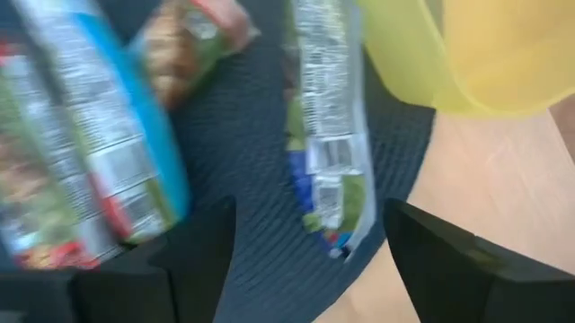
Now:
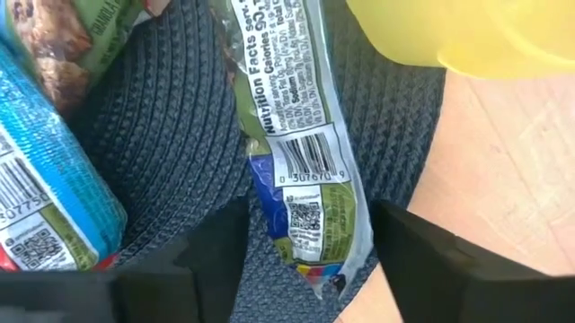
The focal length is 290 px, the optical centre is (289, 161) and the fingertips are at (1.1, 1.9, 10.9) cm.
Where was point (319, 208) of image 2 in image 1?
[339, 192]
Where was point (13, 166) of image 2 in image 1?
[134, 148]
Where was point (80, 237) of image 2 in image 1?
[167, 205]
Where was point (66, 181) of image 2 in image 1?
[163, 164]
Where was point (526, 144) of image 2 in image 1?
[491, 166]
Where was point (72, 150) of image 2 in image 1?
[170, 142]
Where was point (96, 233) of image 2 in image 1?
[176, 204]
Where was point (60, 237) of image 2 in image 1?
[153, 204]
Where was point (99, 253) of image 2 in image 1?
[176, 220]
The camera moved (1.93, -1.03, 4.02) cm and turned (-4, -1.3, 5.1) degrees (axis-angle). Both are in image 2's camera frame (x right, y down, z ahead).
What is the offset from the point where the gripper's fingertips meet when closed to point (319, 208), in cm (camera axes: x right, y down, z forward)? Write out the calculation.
Match in image 1: (339, 192)
Lens distortion: small
Corrected for the turn = (339, 192) rotated by (4, 1.3, -5.1) degrees = (347, 167)
Parallax in y = 167 - 208 = -41 px
Pixels from centre = 167 - 161 = 6 px
Depth = (focal length * move down - pixels from centre * move ahead) / parallax = (290 * (-1.03) - 6 * 4.02) / (-41) = (-298.7 - 24.12) / (-41) = -322.82 / (-41) = 7.9 cm
Right of the camera = (x - centre x) * depth / focal length = (319 - 289) * 7.9 / 290 = 0.8 cm
Down from the camera = (y - centre y) * depth / focal length = (208 - 161) * 7.9 / 290 = 1.3 cm
From the fingertips = (right, down, depth) - fingertips = (0.8, 1.3, 7.9) - (1.1, 1.9, 10.9) = (-0.3, -0.6, -3.0) cm
If I closed now, would that point be between the fingertips? maybe
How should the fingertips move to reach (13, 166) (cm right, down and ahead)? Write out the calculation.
Match in image 1: (134, 148)
Lens distortion: small
Corrected for the turn = (134, 148) rotated by (4, 1.3, -5.1) degrees = (140, 141)
Parallax in x = 140 - 13 = 127 px
Pixels from centre = 140 - 289 = -149 px
Depth = (focal length * move right - pixels from centre * move ahead) / parallax = (290 * 1.93 - (-149) * 4.02) / 127 = (559.7 - (-598.98)) / 127 = 1158.68 / 127 = 9.1 cm
Right of the camera = (x - centre x) * depth / focal length = (13 - 289) * 9.1 / 290 = -8.7 cm
Down from the camera = (y - centre y) * depth / focal length = (166 - 161) * 9.1 / 290 = 0.2 cm
From the fingertips = (right, down, depth) - fingertips = (-8.7, 0.2, 9.1) - (1.1, 1.9, 10.9) = (-9.8, -1.7, -1.8) cm
If I closed now, would that point be between the fingertips? no
